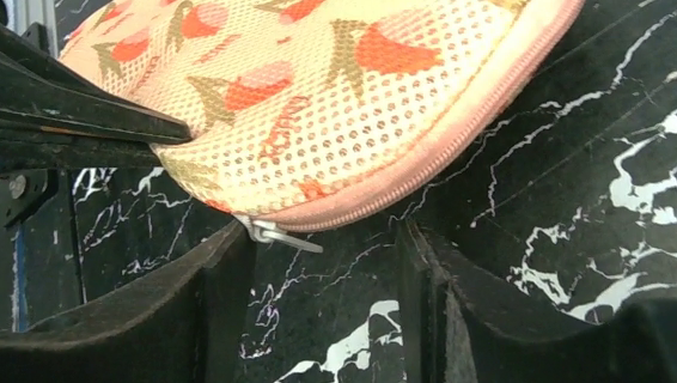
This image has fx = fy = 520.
Q1. Estimate the real-world distance between the spot at (213, 353) and the spot at (329, 16). Use m.
A1. 0.107

Q2. The spot at (217, 174) — depth, in m?
A2. 0.131

Q3. please estimate depth for the spot at (13, 299)
Use m.
A3. 0.399

Q4. What's the additional depth of the spot at (30, 265) compared with the spot at (403, 154), in m?
A4. 0.290

Q5. The spot at (213, 353) closer than the spot at (329, 16)?
A5. Yes.

